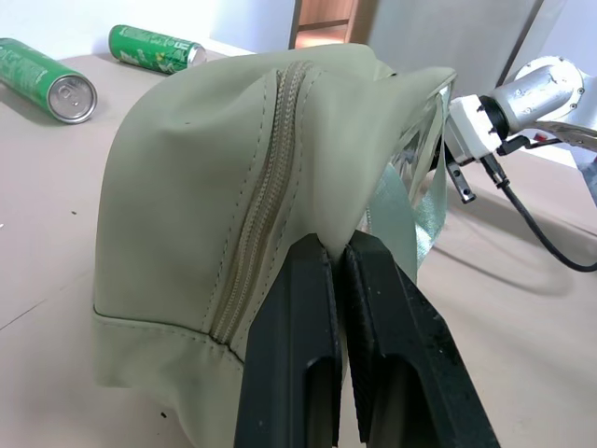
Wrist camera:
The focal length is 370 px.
Seen from the camera, the spot at pixel 484,315 lies further off than the spot at pixel 274,107 by about one hundred seventy-three millimetres.
Seen from the camera, the spot at pixel 97,14 lies at a depth of five hundred ninety millimetres.
Between the spot at pixel 124,336 and the spot at pixel 197,23, the lens is nearest to the spot at pixel 124,336.
For the spot at pixel 71,77 versus the spot at pixel 156,71, closer to the camera is the spot at pixel 71,77.
Straight-line distance, the spot at pixel 71,77 to the spot at pixel 124,336: three hundred sixty-one millimetres.
The straight-line distance between the spot at pixel 97,14 and the spot at pixel 484,315 is six hundred ninety-five millimetres.
